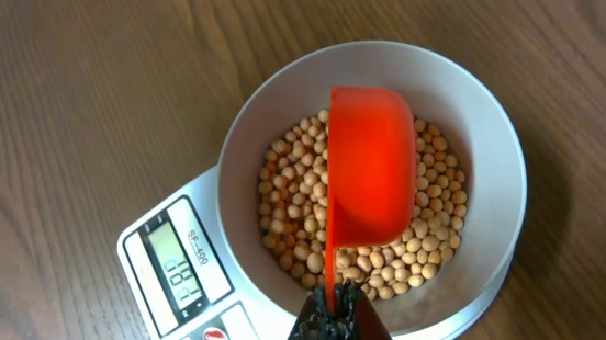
Which direction would be a mistaken instruction for sliding from the display at x=182, y=284 over to the scoop at x=370, y=122 in this image, right or left?
1) right
2) left
Answer: 2
Which wording, closer to or farther from, turns 'the scoop at x=370, y=122 is ___ the lens than the display at x=182, y=284' into an incorrect statement?
1) closer to
2) farther from
Answer: 2
If you cut out the display at x=182, y=284 and the scoop at x=370, y=122 and pasted them in a row reversing their left-to-right order, which would be leftmost, the scoop at x=370, y=122 or the display at x=182, y=284?
1) the display
2) the scoop
Answer: 2
